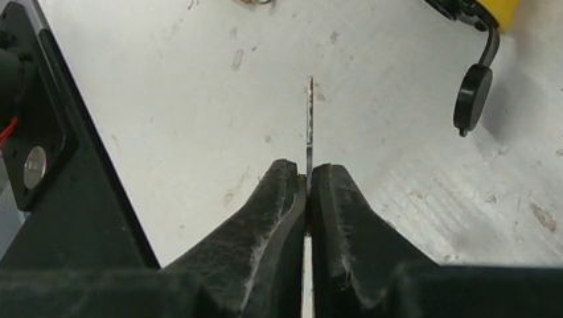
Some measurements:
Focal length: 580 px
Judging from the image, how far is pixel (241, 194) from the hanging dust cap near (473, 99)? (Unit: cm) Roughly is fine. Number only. 13
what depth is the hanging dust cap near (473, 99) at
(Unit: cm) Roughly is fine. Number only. 19
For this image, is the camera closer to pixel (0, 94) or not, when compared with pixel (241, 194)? no
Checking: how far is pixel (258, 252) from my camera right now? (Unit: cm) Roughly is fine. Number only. 9
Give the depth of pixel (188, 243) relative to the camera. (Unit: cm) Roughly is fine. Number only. 30
